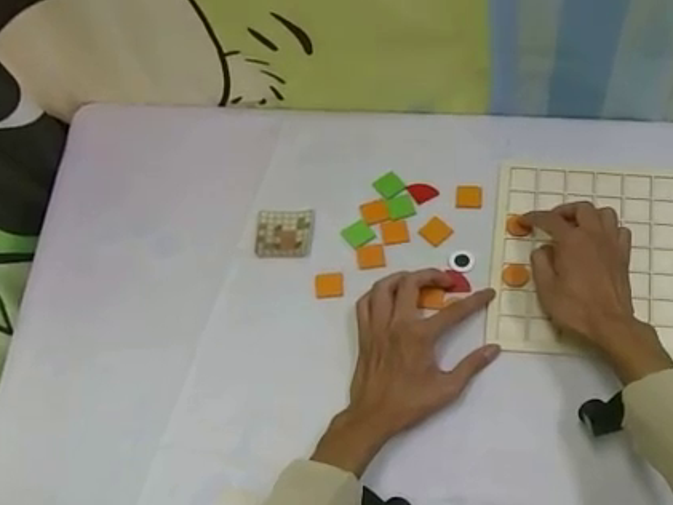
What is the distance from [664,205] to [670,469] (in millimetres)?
333

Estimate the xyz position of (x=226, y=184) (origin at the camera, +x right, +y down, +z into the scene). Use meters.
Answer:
(-0.107, -0.076, 0.806)

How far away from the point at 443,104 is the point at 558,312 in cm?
28.4

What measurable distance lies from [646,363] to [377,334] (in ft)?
0.771

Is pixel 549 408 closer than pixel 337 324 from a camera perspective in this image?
Yes

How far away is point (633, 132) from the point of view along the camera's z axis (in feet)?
2.460

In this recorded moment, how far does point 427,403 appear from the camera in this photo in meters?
0.641

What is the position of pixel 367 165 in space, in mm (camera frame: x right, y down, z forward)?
(34, -100, 788)

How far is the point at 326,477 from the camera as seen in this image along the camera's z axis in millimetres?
566

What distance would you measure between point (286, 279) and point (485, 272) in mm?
194

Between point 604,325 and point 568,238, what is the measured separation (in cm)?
9.9

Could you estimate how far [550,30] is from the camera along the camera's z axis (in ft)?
2.106

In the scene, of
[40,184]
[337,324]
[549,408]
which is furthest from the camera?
[40,184]

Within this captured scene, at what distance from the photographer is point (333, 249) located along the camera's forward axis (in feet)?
2.473

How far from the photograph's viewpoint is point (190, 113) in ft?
2.782

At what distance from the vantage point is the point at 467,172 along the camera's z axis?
76.3 cm

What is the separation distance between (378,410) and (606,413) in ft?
0.630

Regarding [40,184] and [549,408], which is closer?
[549,408]

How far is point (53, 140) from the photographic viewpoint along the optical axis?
83.7 cm

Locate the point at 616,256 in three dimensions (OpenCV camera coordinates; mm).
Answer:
(243, 3, 627)

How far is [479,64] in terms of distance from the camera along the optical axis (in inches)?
27.70

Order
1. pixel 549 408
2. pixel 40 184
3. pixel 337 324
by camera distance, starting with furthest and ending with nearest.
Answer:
pixel 40 184 > pixel 337 324 > pixel 549 408
